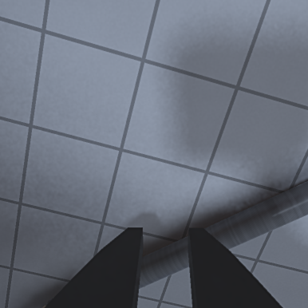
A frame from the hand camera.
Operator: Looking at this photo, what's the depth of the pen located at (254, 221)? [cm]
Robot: 10 cm
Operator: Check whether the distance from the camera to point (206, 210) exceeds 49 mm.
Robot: yep
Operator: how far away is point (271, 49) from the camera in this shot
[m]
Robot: 0.09 m
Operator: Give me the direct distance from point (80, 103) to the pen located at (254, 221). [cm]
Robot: 7 cm
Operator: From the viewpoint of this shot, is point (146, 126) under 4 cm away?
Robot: nope
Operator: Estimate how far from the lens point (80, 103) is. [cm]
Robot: 10 cm
